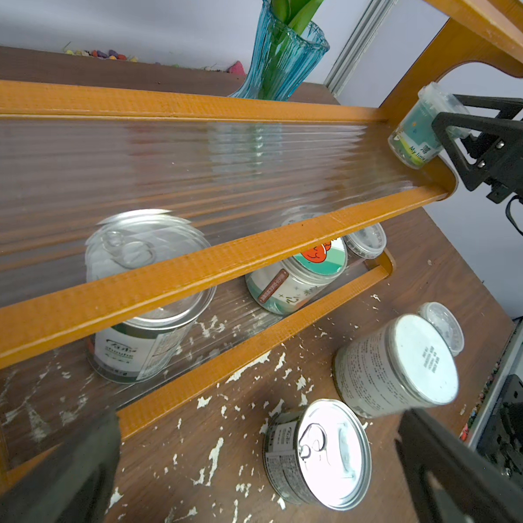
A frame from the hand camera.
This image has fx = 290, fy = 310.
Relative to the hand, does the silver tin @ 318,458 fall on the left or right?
Right.
